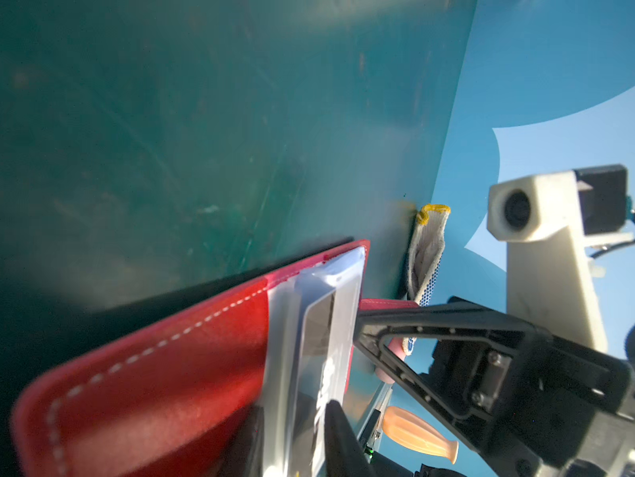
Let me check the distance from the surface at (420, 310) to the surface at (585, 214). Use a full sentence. A straight line from the surface at (420, 310) to the surface at (585, 214) would be 8.3 cm long.
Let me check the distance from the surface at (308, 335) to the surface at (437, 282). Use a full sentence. A straight line from the surface at (308, 335) to the surface at (437, 282) would be 52.2 cm long.
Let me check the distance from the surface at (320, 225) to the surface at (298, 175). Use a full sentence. A straight line from the surface at (320, 225) to the surface at (298, 175) would be 2.8 cm long.
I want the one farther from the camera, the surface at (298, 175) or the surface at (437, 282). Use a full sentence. Between the surface at (298, 175) and the surface at (437, 282), the object deeper in the scene is the surface at (437, 282).
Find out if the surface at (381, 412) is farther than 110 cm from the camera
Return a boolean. false
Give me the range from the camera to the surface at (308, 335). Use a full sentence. The image puts the surface at (308, 335) at a depth of 8.9 cm.
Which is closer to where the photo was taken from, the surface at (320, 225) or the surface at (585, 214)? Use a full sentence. Comparing how far the surface at (320, 225) and the surface at (585, 214) are from the camera, the nearer is the surface at (320, 225).
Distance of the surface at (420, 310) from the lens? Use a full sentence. The surface at (420, 310) is at a depth of 15.5 cm.
